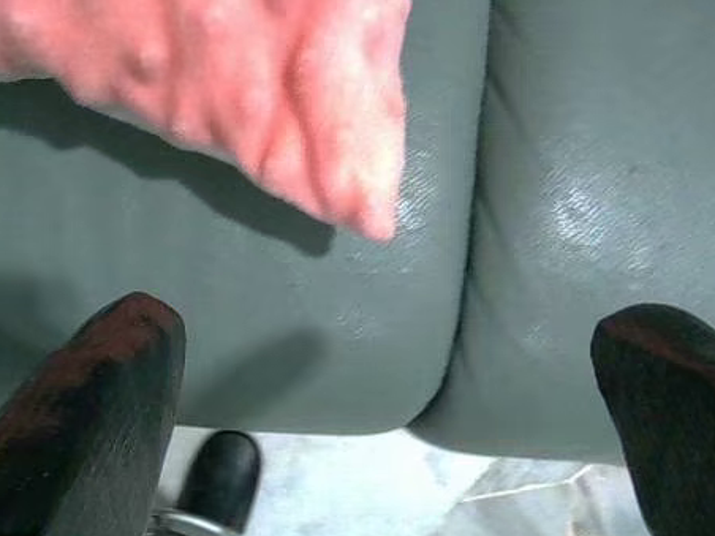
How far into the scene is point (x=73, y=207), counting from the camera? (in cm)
Close to 20.4 centimeters.

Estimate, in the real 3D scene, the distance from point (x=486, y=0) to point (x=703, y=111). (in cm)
The distance is about 9.5 centimeters.

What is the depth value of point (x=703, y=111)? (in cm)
25.4 centimeters or so.

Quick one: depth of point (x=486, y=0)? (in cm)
The camera is 24.8 centimeters from point (x=486, y=0).

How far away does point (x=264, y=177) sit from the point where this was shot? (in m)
About 0.165 meters.

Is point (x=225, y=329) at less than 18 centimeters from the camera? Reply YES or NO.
NO.

